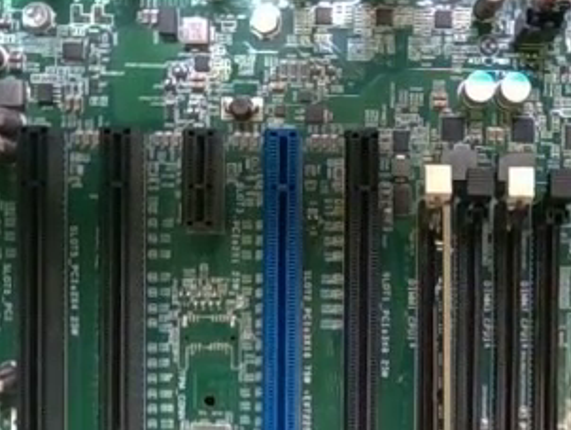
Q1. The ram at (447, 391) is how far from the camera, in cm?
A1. ~18.4 centimeters.

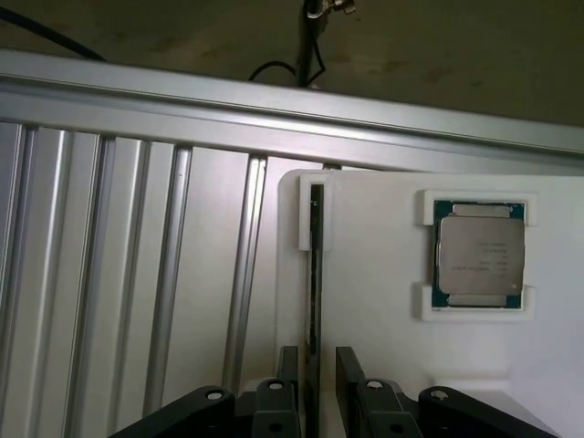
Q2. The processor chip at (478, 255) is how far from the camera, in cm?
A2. ~17.2 centimeters.

